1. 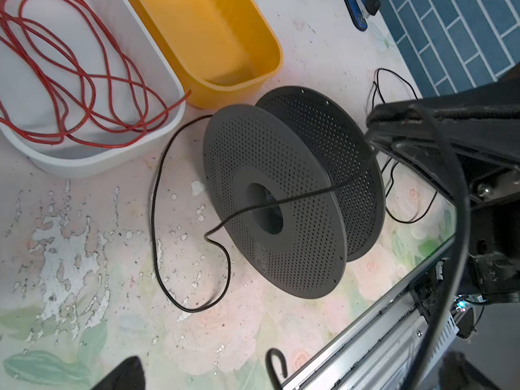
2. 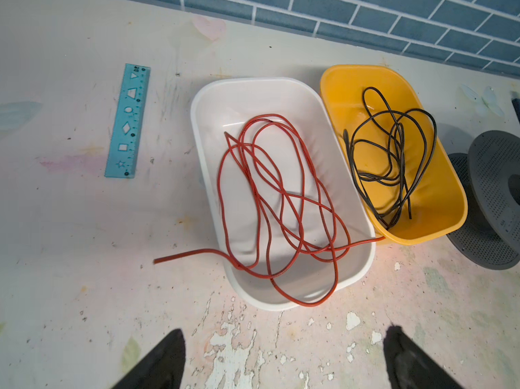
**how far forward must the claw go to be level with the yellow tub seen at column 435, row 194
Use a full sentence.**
To be level with the yellow tub seen at column 435, row 194, the gripper must still advance 257 mm.

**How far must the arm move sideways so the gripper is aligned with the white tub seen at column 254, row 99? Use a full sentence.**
The horizontal offset in the image from the tool tip to the white tub seen at column 254, row 99 is 34 mm left.

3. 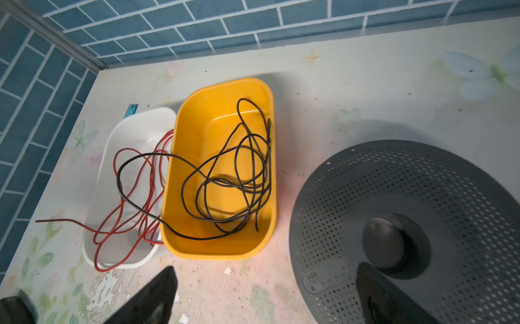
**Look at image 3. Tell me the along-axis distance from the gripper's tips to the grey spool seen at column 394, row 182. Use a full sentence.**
Depth-wise, along the approach, the grey spool seen at column 394, row 182 lies in front of the fingers by 96 mm.

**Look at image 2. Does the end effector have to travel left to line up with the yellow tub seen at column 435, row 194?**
No.

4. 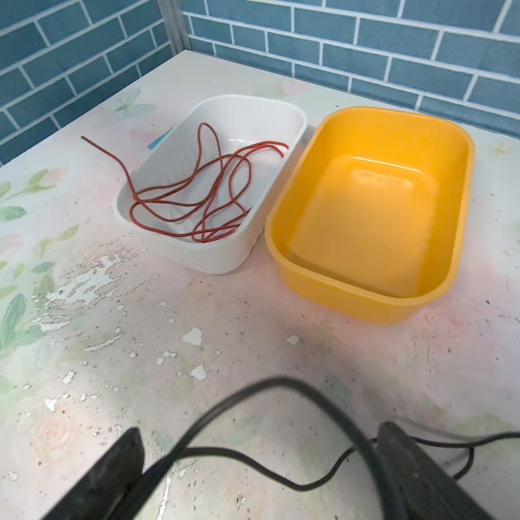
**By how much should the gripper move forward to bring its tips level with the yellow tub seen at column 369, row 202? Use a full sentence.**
Along the gripper's pointing direction, the yellow tub seen at column 369, row 202 lies ahead of the fingertips by 297 mm.

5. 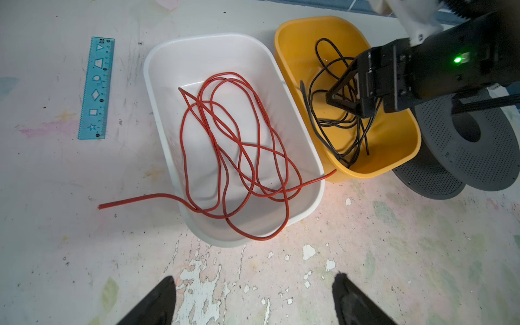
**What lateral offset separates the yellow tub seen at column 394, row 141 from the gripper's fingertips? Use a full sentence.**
The off-center distance of the yellow tub seen at column 394, row 141 from the gripper centerline is 224 mm right.

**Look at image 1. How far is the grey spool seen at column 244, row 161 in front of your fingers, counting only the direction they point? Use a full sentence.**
The approach depth from the fingertips to the grey spool seen at column 244, row 161 is about 214 mm.

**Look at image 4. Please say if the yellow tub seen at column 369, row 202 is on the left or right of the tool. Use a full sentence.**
To grasp the yellow tub seen at column 369, row 202, the jaws have to slide right.

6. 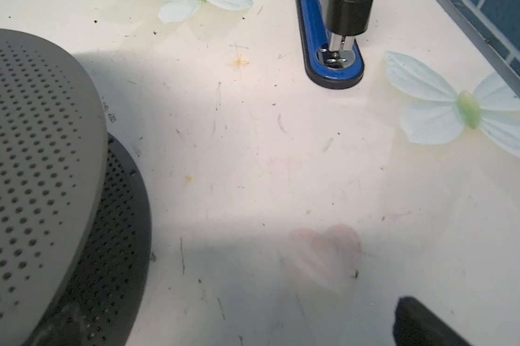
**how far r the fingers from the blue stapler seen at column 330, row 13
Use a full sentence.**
From the fingertips, the distance to the blue stapler seen at column 330, row 13 comes to 177 mm.

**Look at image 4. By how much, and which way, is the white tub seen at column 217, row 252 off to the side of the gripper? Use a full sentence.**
Compared with the fingertips, the white tub seen at column 217, row 252 sits off to the side by 35 mm left.

